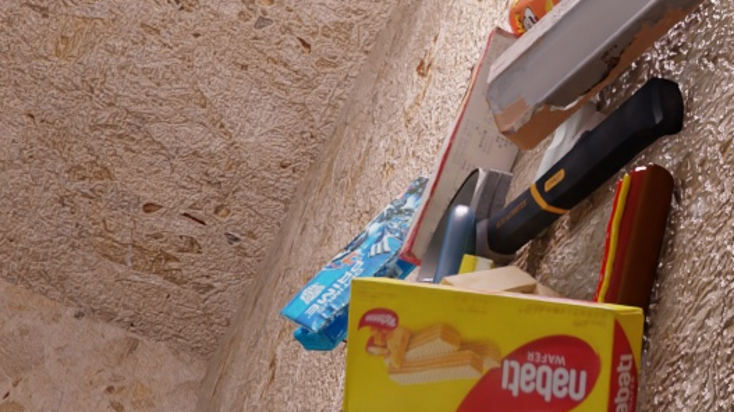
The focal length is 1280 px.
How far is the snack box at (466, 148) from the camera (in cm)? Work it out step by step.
Edges: (514, 35), (420, 266)
True size parallel to the image plane ≈ 26.8 cm
Apparent size = √((514 - 420)² + (266 - 35)²) = 249 px
Distance from the camera = focal length · true size / apparent size = 1280 · 26.8 / 249 = 137.8 cm
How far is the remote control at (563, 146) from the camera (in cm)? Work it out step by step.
Edges: (533, 182), (605, 115)
True size parallel to the image plane ≈ 8.9 cm
Apparent size = √((605 - 533)² + (182 - 115)²) = 98 px
Distance from the camera = focal length · true size / apparent size = 1280 · 8.9 / 98 = 116.2 cm
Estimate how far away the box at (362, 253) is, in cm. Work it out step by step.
Edges: (283, 318), (427, 179)
True size parallel to the image plane ≈ 22.4 cm
Apparent size = √((427 - 283)² + (318 - 179)²) = 200 px
Distance from the camera = focal length · true size / apparent size = 1280 · 22.4 / 200 = 143.4 cm
